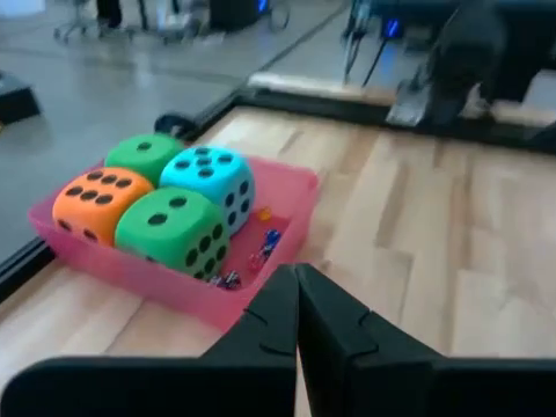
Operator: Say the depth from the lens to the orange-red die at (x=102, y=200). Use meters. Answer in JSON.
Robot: {"value_m": 0.35}
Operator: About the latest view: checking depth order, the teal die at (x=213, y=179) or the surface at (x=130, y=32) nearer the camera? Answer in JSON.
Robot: {"value": "teal die at (x=213, y=179)"}
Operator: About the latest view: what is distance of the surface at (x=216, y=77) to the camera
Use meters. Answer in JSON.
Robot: {"value_m": 3.31}
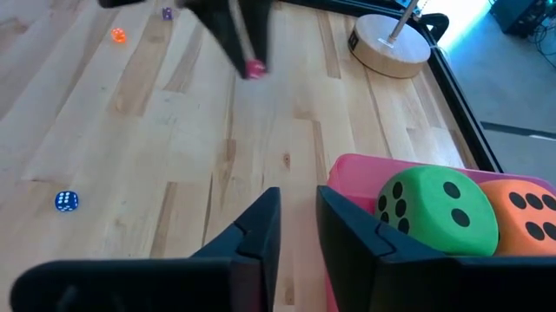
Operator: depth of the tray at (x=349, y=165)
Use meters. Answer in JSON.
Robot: {"value_m": 0.28}
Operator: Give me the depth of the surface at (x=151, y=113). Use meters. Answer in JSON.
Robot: {"value_m": 0.34}
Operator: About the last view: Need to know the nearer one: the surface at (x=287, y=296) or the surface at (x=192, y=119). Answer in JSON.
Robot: {"value": "surface at (x=287, y=296)"}
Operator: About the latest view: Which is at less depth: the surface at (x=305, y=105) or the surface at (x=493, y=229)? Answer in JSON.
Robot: {"value": "surface at (x=493, y=229)"}
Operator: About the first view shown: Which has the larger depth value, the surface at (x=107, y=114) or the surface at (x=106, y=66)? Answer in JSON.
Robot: {"value": "surface at (x=106, y=66)"}
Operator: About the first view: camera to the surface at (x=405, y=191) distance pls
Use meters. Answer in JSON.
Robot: {"value_m": 0.49}
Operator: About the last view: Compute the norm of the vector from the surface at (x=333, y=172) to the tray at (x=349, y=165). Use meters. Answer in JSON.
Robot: {"value_m": 0.02}
